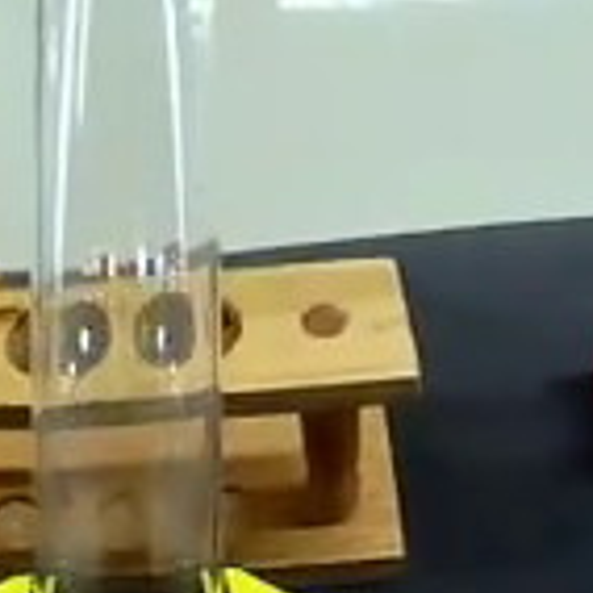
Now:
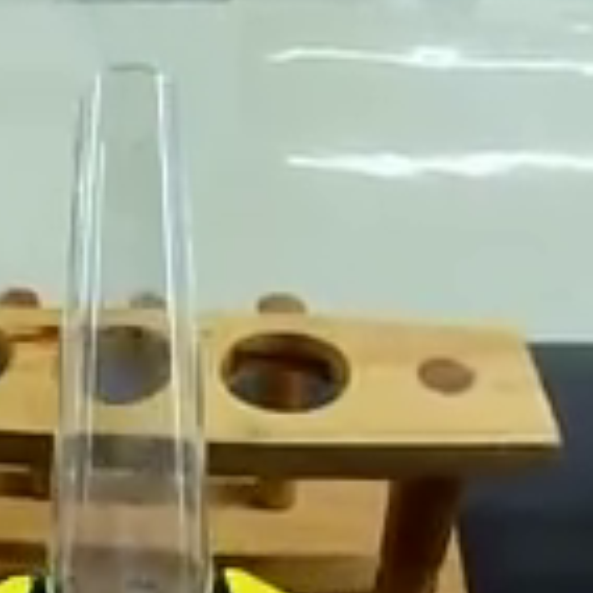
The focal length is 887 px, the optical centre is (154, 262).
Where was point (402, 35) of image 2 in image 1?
out of view
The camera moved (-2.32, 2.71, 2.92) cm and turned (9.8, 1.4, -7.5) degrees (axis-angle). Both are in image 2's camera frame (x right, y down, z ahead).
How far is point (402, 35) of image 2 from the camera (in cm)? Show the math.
Match in image 1: out of view, so can't triangulate
Depth ≈ 328.6 cm
